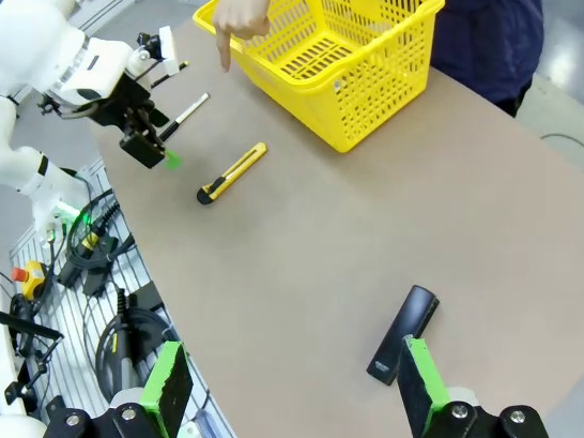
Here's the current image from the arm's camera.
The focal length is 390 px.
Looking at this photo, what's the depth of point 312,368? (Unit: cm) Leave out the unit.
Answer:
45.6
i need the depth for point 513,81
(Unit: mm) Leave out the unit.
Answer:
624
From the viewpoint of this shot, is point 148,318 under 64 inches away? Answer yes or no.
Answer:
yes
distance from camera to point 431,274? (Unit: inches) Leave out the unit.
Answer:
18.3
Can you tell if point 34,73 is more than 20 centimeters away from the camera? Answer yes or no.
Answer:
yes
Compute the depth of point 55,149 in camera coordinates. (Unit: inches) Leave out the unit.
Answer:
107.5
